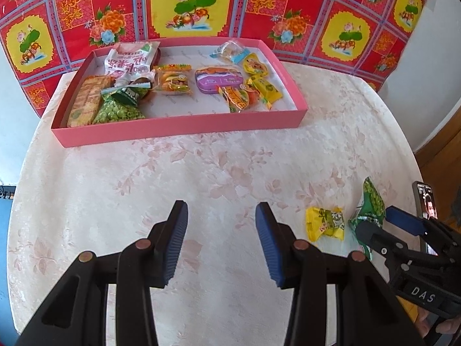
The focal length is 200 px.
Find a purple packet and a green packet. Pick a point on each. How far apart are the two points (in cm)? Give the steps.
Purple packet: at (209, 79), depth ~ 22.5 cm
Green packet: at (121, 100), depth ~ 17.4 cm
Gap in the image plane ~ 9.2 cm
Depth gap = 22.5 - 17.4 = 5.1 cm
Total distance = sqrt(gap in the image plane**2 + depth gap**2) = sqrt(9.2**2 + 5.1**2) = 10.5 cm
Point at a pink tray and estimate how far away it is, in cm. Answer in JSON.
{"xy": [288, 119], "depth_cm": 20.4}
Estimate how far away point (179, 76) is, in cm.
21.5
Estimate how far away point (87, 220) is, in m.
0.137
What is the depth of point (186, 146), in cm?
19.1
